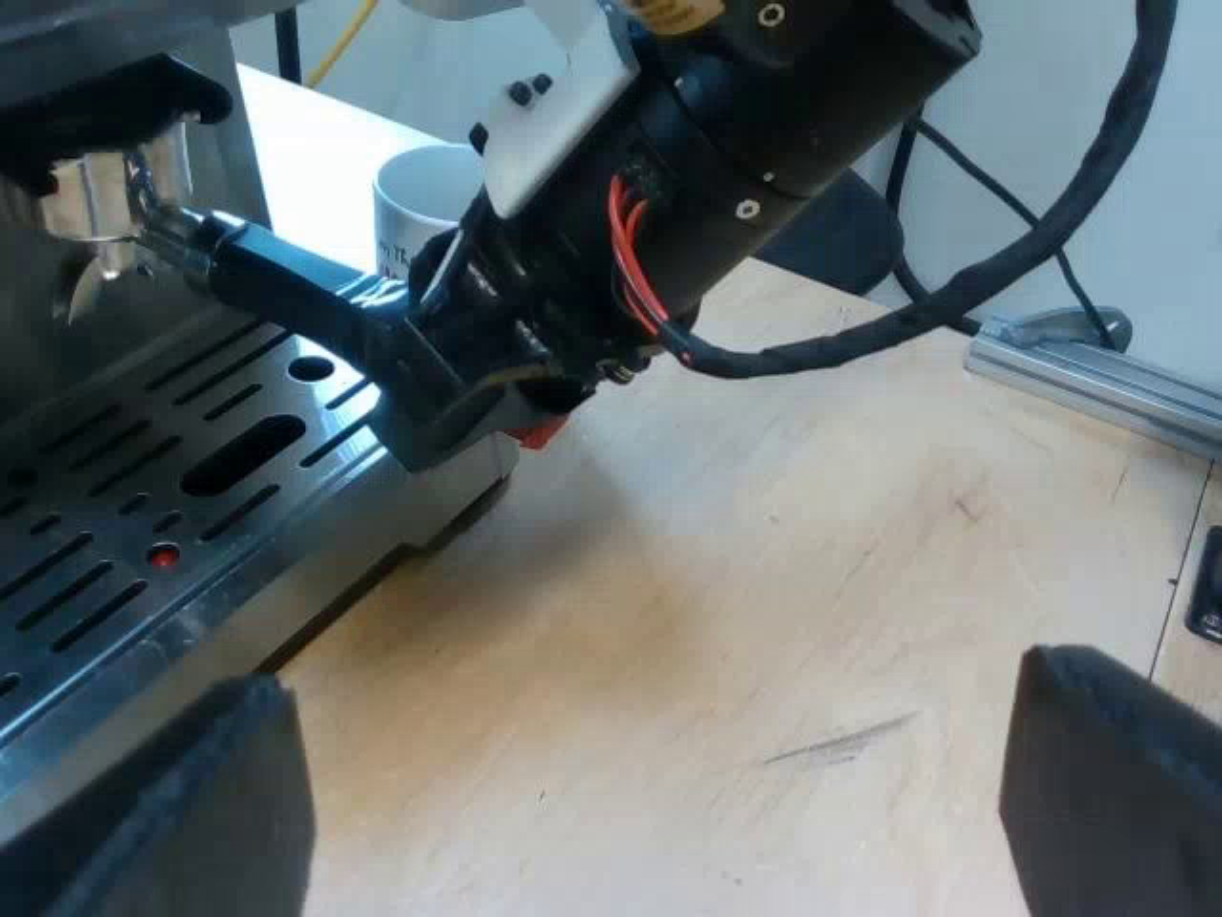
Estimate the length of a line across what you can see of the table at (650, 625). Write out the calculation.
True size ≈ 34.6 cm
Edge pixels: (337, 625), (1161, 625)
Size in pixels = 1161 − 337 = 824 px
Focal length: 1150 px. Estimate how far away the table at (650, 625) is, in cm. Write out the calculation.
Distance from the camera = focal length × true size ÷ size in pixels = 1150 × 34.6 ÷ 824 = 48.3 cm
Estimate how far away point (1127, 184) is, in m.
1.30
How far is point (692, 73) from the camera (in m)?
0.27
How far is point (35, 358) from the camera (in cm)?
43.1
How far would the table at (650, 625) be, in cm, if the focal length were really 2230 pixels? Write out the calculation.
Distance from the camera = focal length × true size ÷ size in pixels = 2230 × 34.6 ÷ 824 = 93.6 cm
